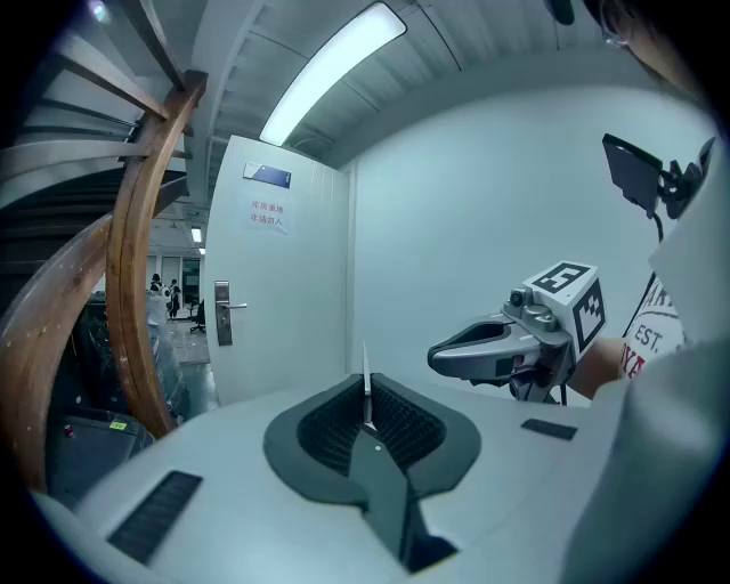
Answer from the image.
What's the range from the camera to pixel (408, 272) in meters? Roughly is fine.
0.93
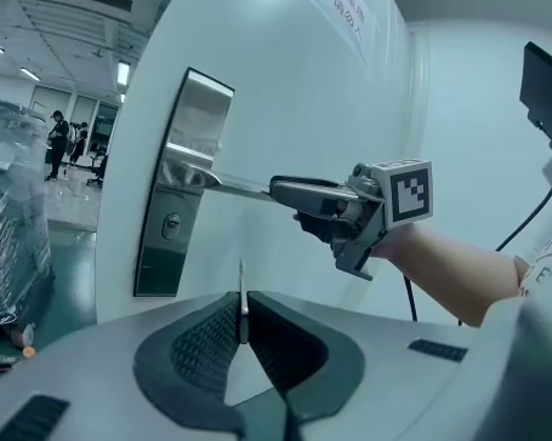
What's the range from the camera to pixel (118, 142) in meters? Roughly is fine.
0.14
